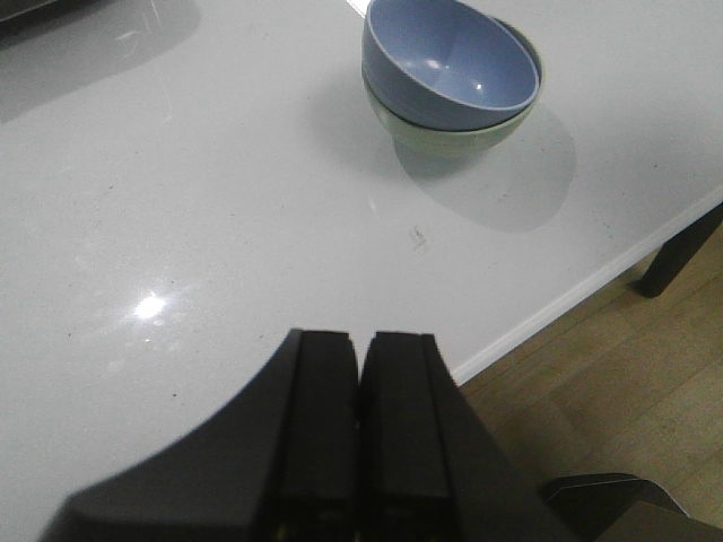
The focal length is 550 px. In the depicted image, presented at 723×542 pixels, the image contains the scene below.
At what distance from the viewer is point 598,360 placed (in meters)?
1.135

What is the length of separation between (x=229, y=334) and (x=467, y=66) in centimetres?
28.0

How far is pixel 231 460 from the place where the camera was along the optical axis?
0.073m

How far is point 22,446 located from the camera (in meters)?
0.333

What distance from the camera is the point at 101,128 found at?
0.461 m

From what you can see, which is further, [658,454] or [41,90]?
[658,454]

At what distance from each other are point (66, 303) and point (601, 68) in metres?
0.462

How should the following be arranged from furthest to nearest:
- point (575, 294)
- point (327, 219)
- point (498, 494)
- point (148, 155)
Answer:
point (148, 155) > point (327, 219) > point (575, 294) > point (498, 494)

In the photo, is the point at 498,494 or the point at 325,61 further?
the point at 325,61

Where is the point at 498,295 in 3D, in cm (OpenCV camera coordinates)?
(9.2, 3.3, 37.5)

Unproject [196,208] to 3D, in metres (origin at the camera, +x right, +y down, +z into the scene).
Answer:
(-0.125, -0.028, 0.417)

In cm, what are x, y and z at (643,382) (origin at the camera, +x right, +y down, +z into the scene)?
(55.9, 27.2, 111.1)

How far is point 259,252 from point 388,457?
32.9cm

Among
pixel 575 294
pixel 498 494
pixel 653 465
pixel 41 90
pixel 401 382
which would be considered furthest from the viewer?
pixel 653 465

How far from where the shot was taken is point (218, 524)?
6.1 cm

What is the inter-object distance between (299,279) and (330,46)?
9.32 inches

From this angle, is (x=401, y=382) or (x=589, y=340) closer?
(x=401, y=382)

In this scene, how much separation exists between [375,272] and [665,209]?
8.57 inches

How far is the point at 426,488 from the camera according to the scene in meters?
0.072

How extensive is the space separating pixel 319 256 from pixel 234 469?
0.323 m

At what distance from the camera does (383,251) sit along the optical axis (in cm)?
39.4

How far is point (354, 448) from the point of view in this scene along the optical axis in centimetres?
8.1

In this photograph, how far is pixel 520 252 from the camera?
39.1 cm
